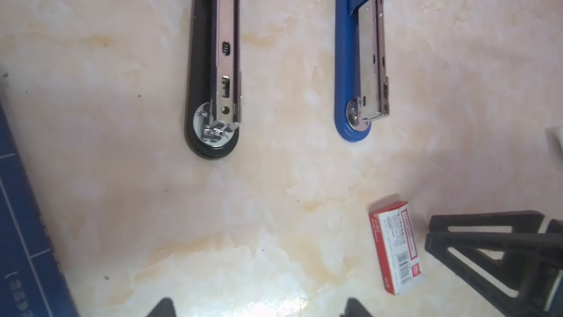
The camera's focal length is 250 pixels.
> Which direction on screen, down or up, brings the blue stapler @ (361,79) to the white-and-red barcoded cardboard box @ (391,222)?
down
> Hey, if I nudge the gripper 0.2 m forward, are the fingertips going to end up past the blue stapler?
Yes
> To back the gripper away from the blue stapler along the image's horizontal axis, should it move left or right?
left
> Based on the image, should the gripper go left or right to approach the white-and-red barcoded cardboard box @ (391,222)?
right
